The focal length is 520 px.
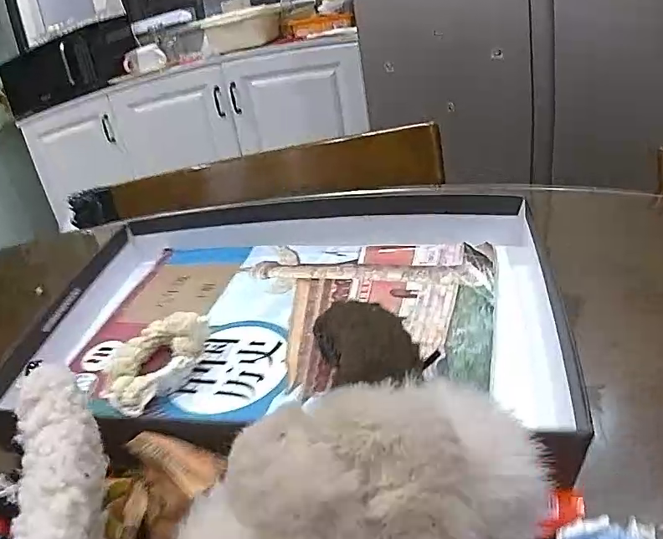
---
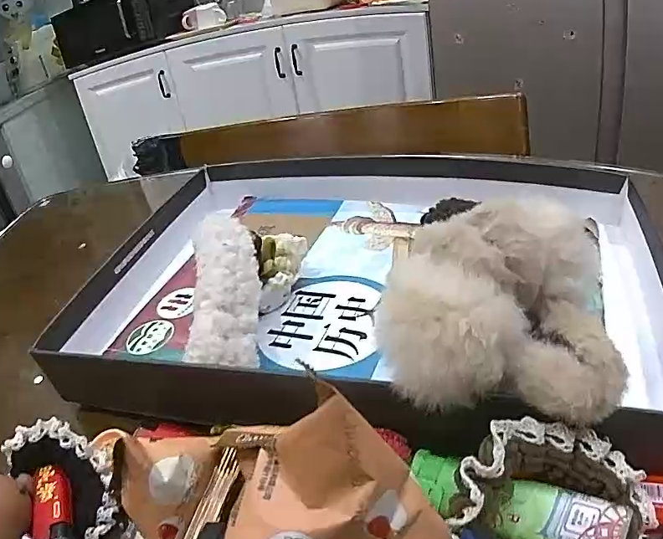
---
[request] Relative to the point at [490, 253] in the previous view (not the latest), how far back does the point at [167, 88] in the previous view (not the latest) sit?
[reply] 1.300 metres.
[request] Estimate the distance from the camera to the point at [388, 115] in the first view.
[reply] 1.201 metres.
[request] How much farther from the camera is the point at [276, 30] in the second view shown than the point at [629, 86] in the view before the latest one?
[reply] 0.516 metres.
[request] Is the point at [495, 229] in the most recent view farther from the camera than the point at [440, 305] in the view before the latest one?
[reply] No.
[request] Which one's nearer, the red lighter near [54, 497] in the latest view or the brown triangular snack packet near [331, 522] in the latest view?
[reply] The brown triangular snack packet.
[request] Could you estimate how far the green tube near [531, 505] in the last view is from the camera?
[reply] 0.145 metres.
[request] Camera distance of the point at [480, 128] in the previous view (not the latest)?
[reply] 1.171 metres.
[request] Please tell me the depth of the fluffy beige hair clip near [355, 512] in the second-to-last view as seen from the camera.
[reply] 0.075 metres.
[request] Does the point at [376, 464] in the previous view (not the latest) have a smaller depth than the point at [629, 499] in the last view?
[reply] Yes.
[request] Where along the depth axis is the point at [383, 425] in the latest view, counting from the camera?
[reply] 0.182 metres.
